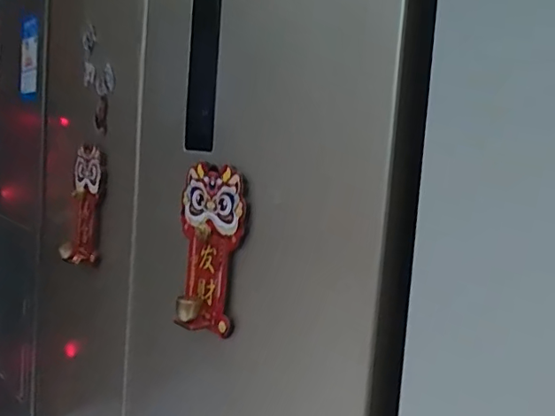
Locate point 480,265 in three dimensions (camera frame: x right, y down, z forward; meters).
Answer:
(0.332, 0.095, 0.857)

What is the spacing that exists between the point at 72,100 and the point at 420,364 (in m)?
0.965

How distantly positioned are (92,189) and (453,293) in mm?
590

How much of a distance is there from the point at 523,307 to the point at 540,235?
118 millimetres

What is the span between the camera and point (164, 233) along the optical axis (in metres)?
0.716

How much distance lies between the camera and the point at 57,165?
4.125ft

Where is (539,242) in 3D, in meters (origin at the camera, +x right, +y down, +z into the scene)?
(0.419, 0.055, 0.837)

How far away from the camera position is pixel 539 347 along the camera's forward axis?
826mm

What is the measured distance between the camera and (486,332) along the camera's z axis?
85.3 cm

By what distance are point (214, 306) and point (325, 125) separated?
1.195ft

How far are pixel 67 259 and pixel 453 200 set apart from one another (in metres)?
0.605

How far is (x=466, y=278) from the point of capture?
0.860m

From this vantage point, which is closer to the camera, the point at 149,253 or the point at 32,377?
the point at 149,253

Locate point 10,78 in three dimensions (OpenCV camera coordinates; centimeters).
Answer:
(-61.2, -29.7, 119.8)

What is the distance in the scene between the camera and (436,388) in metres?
0.846

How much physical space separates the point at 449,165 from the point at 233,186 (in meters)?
0.472

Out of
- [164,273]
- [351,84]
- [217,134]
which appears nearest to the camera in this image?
[217,134]

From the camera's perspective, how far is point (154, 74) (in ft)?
2.167

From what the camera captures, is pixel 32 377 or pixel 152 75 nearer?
pixel 152 75

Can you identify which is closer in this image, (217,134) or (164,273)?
(217,134)

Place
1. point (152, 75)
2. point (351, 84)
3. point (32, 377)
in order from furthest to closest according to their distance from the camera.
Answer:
point (32, 377)
point (351, 84)
point (152, 75)

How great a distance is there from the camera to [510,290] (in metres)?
0.847

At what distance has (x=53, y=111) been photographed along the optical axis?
1.214 m
